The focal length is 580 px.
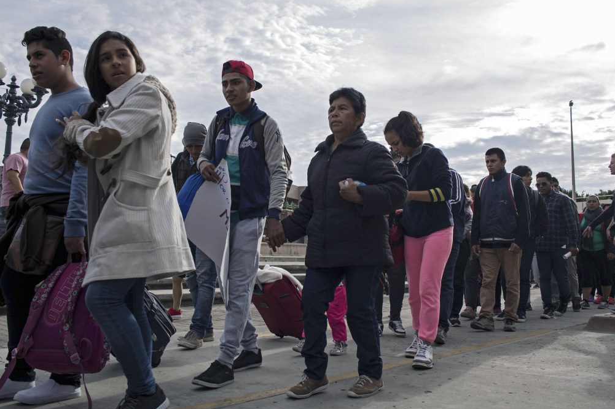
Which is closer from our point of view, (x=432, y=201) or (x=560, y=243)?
(x=432, y=201)

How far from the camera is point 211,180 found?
3.92 meters

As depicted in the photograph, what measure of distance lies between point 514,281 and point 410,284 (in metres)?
2.18

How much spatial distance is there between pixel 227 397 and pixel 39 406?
101cm

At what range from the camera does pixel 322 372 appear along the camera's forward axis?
11.3ft

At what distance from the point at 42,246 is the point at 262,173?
4.85 ft

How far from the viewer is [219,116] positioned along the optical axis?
418 cm

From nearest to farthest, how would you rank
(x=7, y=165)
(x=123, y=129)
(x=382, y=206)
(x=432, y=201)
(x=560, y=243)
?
(x=123, y=129), (x=382, y=206), (x=432, y=201), (x=7, y=165), (x=560, y=243)

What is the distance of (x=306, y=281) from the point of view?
11.9ft

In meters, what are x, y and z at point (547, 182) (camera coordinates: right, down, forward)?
(3.65, -0.34, 8.79)

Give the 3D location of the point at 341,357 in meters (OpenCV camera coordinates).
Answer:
(0.28, 1.25, 4.72)

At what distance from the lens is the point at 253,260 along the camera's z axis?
153 inches

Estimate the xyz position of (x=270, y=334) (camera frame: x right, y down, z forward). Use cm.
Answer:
(-38, 133, 589)

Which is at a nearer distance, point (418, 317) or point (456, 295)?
point (418, 317)

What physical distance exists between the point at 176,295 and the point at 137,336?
4.14m

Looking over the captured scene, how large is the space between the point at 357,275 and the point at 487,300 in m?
3.52

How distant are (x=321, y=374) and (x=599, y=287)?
27.5ft

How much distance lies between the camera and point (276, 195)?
380cm

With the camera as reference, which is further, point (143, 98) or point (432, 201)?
point (432, 201)

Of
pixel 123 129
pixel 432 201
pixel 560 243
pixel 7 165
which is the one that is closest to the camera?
pixel 123 129

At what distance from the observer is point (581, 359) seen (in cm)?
464

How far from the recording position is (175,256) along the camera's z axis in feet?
8.99

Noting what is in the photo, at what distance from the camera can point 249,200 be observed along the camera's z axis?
3896 millimetres
